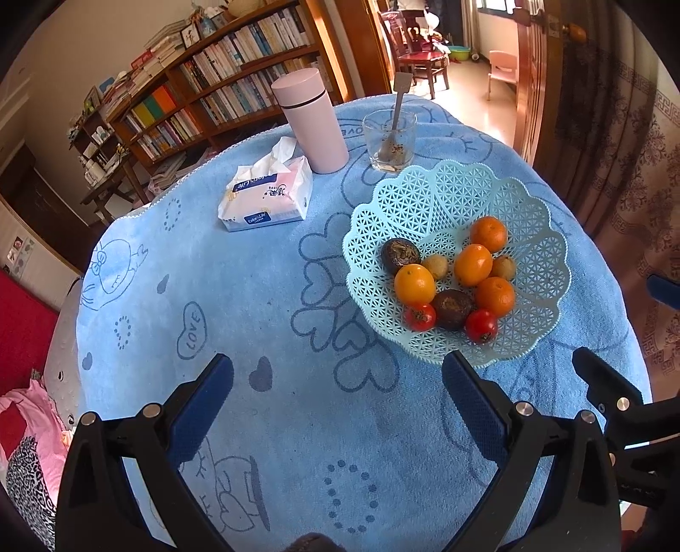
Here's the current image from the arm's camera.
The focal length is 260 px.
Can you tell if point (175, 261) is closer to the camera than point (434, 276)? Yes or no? No.
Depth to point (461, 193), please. Its depth is about 26.1 centimetres.
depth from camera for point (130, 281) Maybe 39.6 centimetres.
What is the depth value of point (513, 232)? Depth: 23.2 centimetres.
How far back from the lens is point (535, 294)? Roughly 19.2 centimetres from the viewpoint.
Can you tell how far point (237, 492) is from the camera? Roughly 19.3 centimetres.
